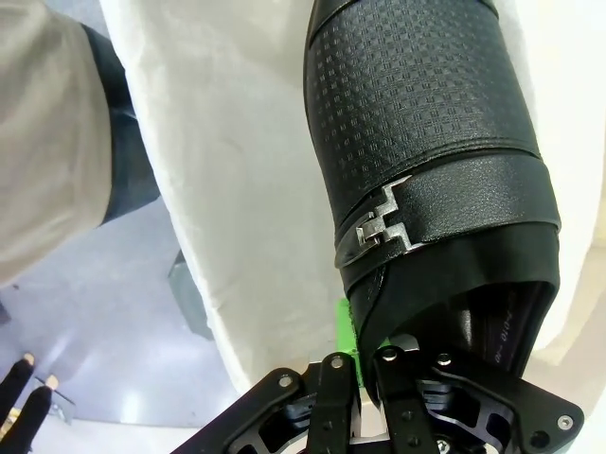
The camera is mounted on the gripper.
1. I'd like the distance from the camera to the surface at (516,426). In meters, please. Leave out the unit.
0.069
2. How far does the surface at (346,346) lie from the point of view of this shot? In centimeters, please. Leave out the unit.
12.4
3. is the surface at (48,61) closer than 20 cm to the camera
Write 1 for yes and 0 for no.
0
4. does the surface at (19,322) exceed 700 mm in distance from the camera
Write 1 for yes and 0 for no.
1
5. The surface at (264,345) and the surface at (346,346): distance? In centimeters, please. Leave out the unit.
13.1
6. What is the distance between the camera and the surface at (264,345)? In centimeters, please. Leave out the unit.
24.1
